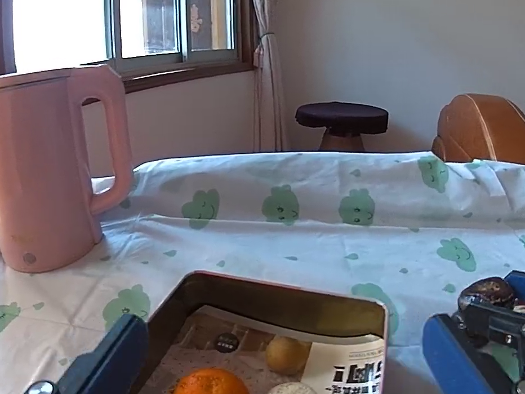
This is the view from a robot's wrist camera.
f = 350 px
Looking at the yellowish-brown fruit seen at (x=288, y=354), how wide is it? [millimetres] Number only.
29

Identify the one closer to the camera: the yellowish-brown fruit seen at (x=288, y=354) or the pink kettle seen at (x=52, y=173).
yellowish-brown fruit

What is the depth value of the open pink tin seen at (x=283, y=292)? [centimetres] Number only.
24.0

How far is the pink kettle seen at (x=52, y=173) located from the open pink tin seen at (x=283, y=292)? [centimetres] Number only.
26.9

